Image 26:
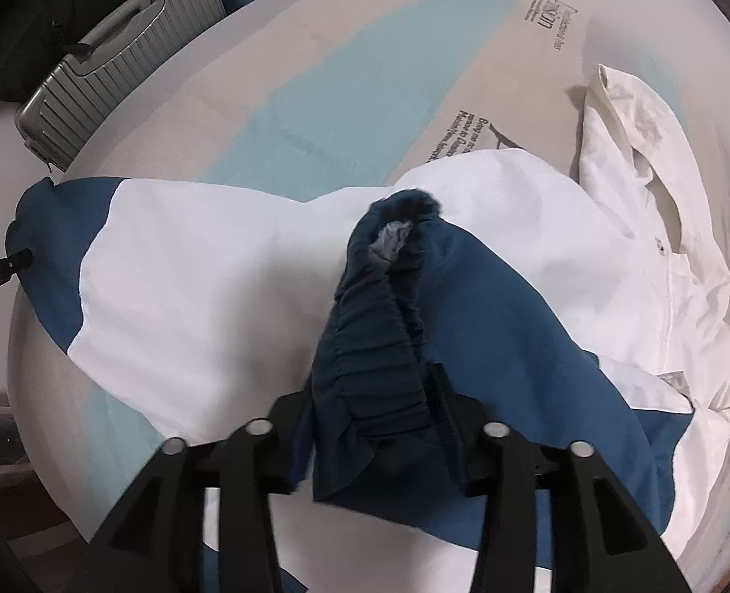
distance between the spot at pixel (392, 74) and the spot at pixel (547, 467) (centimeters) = 31.5
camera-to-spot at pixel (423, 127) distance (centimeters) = 21.0
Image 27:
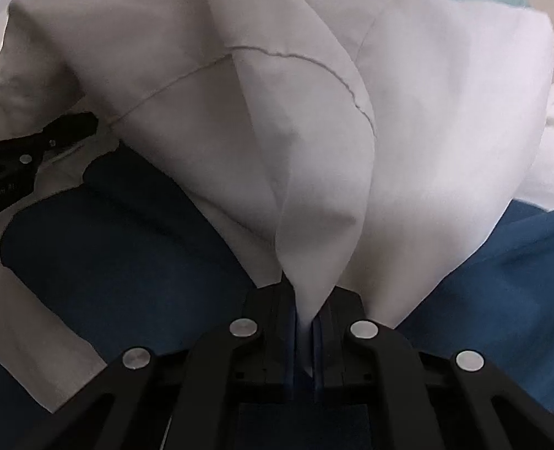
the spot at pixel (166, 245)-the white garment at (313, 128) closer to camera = white garment at (313, 128)
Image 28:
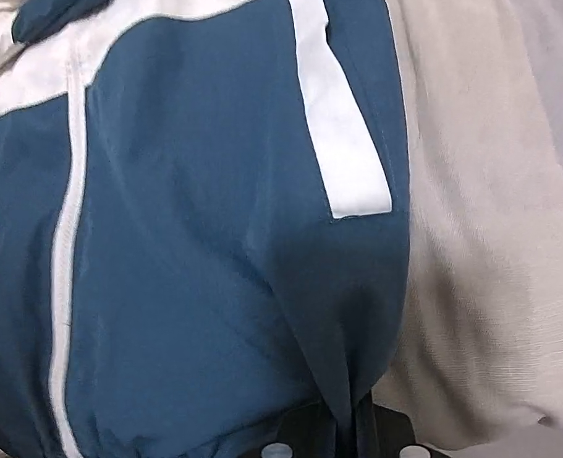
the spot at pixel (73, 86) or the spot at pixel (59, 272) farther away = spot at pixel (73, 86)
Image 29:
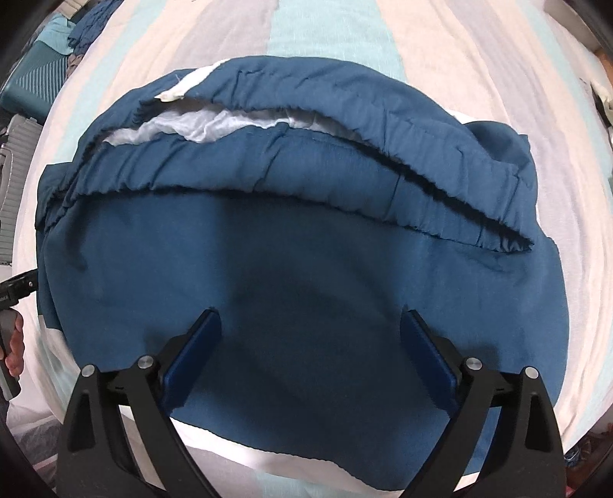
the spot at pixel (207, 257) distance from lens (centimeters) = 12.7
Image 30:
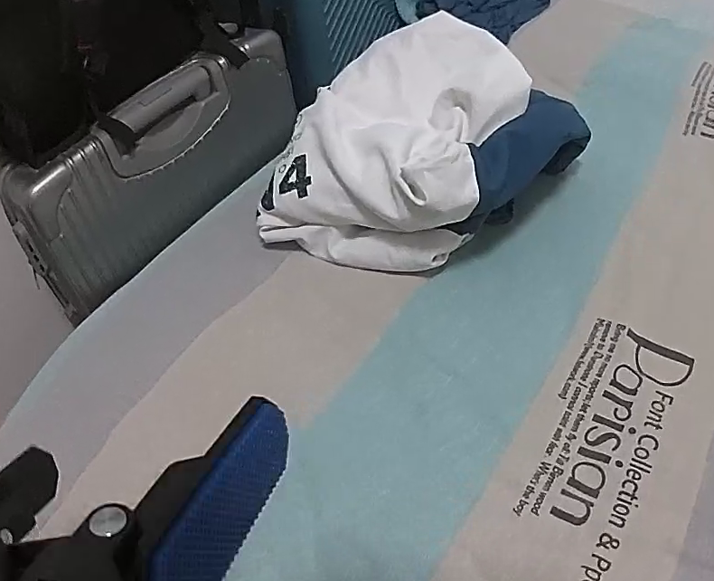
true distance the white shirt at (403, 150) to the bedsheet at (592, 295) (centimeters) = 23.8
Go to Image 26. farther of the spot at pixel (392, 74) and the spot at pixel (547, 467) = spot at pixel (392, 74)
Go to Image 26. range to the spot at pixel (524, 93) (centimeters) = 22.6
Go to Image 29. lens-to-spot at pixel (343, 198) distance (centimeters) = 11.6
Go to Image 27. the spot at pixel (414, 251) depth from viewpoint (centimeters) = 9.8
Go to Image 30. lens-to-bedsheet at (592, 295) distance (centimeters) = 51.6
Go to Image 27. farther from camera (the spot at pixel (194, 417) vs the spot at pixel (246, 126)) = spot at pixel (246, 126)
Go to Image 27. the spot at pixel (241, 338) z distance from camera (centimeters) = 7.5
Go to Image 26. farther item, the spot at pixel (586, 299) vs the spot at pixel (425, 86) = spot at pixel (425, 86)
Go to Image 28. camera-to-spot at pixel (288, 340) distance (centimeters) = 12.3
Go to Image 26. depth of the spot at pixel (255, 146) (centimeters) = 20.7
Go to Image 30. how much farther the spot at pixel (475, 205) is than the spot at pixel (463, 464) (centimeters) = 6.7
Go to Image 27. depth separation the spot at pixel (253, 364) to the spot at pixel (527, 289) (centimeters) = 5.5
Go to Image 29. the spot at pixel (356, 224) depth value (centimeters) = 12.6
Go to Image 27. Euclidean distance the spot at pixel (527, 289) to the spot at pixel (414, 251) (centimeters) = 8.5
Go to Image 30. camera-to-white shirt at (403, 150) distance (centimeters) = 52.1
